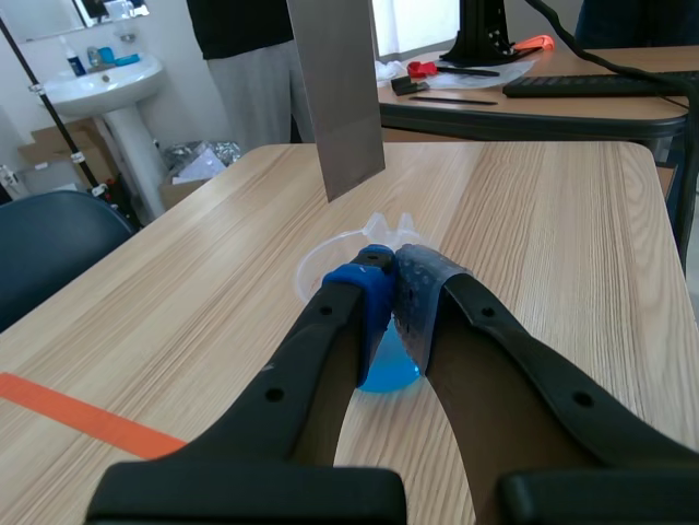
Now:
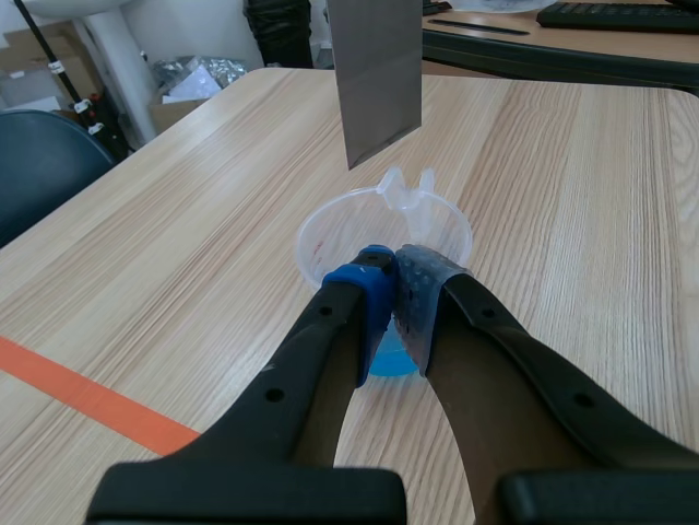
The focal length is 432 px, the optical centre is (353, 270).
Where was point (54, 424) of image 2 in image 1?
[82, 455]
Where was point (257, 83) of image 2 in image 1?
[259, 158]
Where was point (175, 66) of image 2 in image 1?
[184, 150]
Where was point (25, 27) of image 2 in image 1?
[50, 125]
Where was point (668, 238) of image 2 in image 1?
[626, 263]
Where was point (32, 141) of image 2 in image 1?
[63, 216]
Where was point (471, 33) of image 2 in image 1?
[447, 106]
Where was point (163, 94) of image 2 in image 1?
[173, 176]
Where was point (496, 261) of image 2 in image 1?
hidden
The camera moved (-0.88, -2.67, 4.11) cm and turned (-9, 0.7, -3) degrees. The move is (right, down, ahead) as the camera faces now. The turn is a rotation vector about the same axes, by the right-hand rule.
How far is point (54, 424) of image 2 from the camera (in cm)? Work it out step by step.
Match in image 1: (82, 455)
Lens distortion: small
Without the rotation = (82, 455) rotated by (9, -0.7, 3) degrees = (81, 367)
Disparity in y = 367 - 424 = -57 px
Pixels from centre = 367 - 270 = 97 px
Depth = (focal length · move down - pixels from centre · move ahead) / disparity = (432 · (-2.67) - 97 · 4.11) / (-57) = (-1153.44 - 398.67) / (-57) = -1552.11 / (-57) = 27.2 cm
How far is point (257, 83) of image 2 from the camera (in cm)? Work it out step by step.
Match in image 1: (259, 158)
Lens distortion: small
Without the rotation = (259, 158) rotated by (9, -0.7, 3) degrees = (256, 76)
Disparity in y = 76 - 83 = -7 px, too small to triangulate
Depth by eye ≈ 63.7 cm
